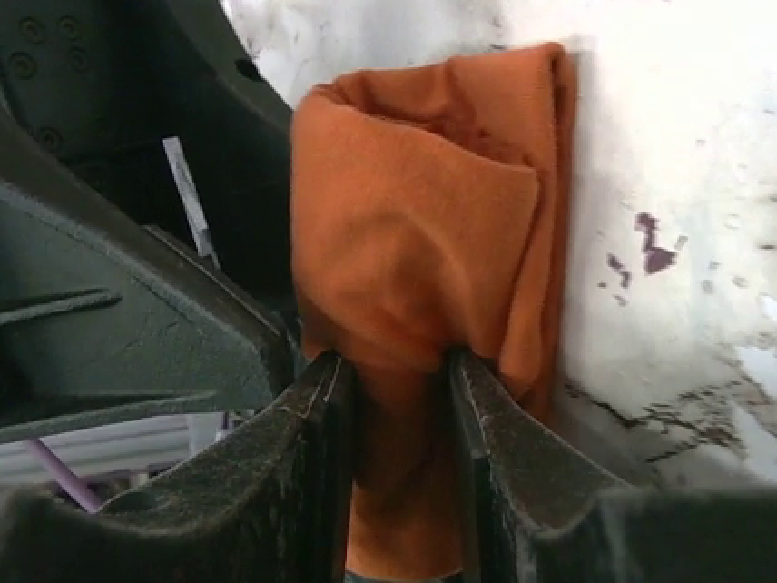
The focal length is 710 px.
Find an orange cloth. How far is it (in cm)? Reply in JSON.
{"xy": [431, 171], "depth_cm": 12.3}
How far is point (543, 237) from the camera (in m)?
0.128
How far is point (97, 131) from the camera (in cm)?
18.0
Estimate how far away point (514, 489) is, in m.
0.077
